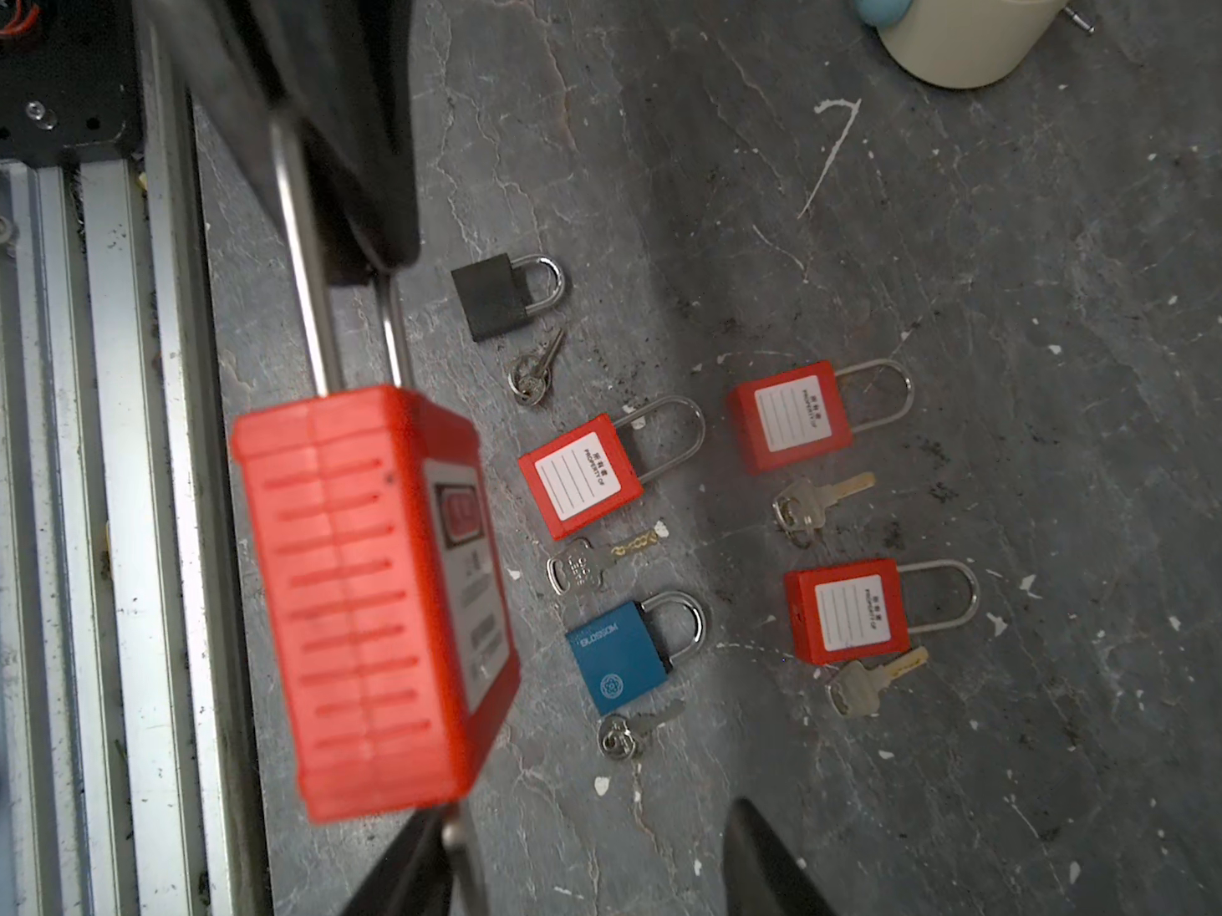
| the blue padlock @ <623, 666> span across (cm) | 4 |
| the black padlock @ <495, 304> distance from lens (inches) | 10 |
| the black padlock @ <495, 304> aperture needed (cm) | 3 |
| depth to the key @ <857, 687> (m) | 0.26 |
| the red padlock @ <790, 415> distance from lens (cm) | 26 |
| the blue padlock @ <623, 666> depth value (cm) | 25 |
